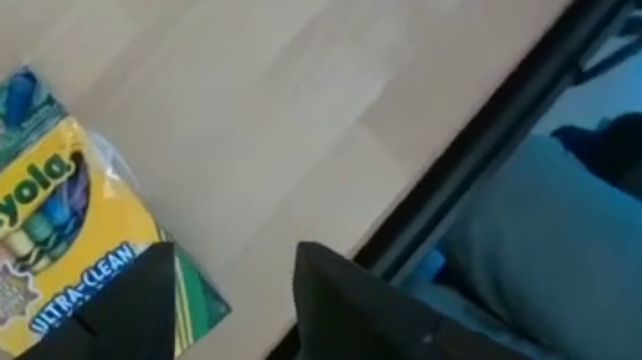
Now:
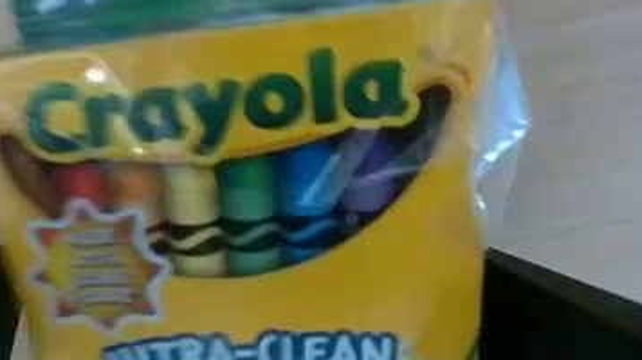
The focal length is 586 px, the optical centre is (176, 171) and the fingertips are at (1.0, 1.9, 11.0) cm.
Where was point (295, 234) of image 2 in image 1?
[65, 231]
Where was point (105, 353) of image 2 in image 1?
[31, 326]
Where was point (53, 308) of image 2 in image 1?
out of view
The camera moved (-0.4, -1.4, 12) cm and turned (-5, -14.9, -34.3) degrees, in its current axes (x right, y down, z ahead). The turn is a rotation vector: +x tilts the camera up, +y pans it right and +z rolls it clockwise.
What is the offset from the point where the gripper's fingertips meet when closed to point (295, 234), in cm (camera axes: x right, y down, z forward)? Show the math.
In image 1: (65, 231)
Lens distortion: small
Corrected for the turn = (65, 231) rotated by (5, 14.9, 34.3) degrees = (211, 154)
Disparity in x = 211 - 295 = -84 px
Pixels from centre = 211 - 176 = 35 px
Depth = (focal length * move right - pixels from centre * move ahead) / disparity = (586 * (-0.4) - 35 * 12) / (-84) = (-234.4 - 420) / (-84) = -654.4 / (-84) = 7.8 cm
Right of the camera = (x - centre x) * depth / focal length = (295 - 176) * 7.8 / 586 = 1.6 cm
Down from the camera = (y - centre y) * depth / focal length = (234 - 171) * 7.8 / 586 = 0.8 cm
Offset = (right, down, depth) - fingertips = (1.6, 0.8, 7.8) - (1.0, 1.9, 11.0) = (0.6, -1.1, -3.2) cm
Would the fingertips close on that exact spot? no
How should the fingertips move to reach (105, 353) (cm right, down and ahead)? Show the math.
In image 1: (31, 326)
Lens distortion: small
Corrected for the turn = (31, 326) rotated by (5, 14.9, 34.3) degrees = (135, 211)
Disparity in y = 211 - 353 = -142 px
Pixels from centre = 211 - 171 = 40 px
Depth = (focal length * move down - pixels from centre * move ahead) / disparity = (586 * (-1.4) - 40 * 12) / (-142) = (-820.4 - 480) / (-142) = -1300.4 / (-142) = 9.2 cm
Right of the camera = (x - centre x) * depth / focal length = (105 - 176) * 9.2 / 586 = -1.1 cm
Down from the camera = (y - centre y) * depth / focal length = (353 - 171) * 9.2 / 586 = 2.9 cm
Offset = (right, down, depth) - fingertips = (-1.1, 2.9, 9.2) - (1.0, 1.9, 11.0) = (-2.1, 1.0, -1.8) cm
Would the fingertips close on that exact spot? maybe
